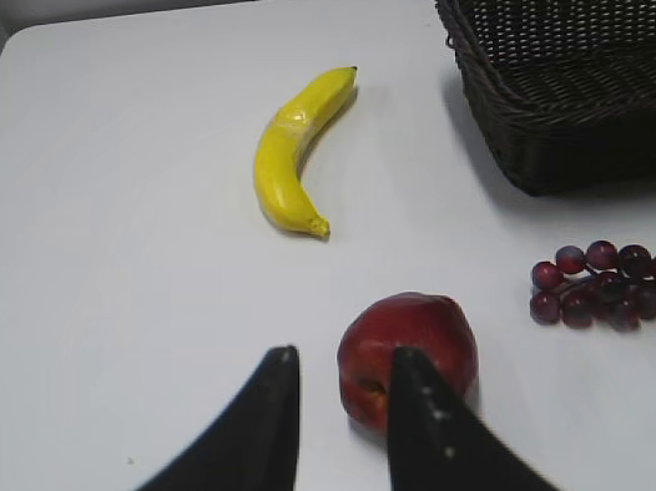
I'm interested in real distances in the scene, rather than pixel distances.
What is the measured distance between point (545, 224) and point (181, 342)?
25.3 centimetres

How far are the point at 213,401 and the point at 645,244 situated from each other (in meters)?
0.291

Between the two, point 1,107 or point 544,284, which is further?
point 1,107

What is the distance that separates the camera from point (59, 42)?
622 mm

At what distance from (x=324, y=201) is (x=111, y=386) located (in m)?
0.190

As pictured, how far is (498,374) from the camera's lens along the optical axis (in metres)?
0.354

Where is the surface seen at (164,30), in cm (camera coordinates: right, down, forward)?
(-16.7, -21.9, 62.1)

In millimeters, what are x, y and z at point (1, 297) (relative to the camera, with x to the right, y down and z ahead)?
(-219, 35, 418)

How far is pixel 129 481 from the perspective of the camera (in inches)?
13.20

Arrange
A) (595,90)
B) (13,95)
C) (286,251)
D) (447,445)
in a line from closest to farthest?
(447,445) → (286,251) → (595,90) → (13,95)

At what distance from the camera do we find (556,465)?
320mm

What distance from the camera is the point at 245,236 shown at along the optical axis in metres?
0.436

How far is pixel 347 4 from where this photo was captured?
624 millimetres

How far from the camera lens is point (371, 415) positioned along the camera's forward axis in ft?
1.006

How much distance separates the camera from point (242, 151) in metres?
0.494

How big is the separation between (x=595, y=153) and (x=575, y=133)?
3.6 centimetres

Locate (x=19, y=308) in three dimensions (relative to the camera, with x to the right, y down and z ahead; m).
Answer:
(-0.204, 0.041, 0.411)

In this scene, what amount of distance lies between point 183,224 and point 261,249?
2.55 inches

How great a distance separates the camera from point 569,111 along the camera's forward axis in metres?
0.358

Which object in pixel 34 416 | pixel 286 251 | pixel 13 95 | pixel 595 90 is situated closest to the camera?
pixel 34 416

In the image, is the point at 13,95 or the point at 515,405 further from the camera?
the point at 13,95

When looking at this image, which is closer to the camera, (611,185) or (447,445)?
(447,445)

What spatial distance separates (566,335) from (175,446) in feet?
0.762
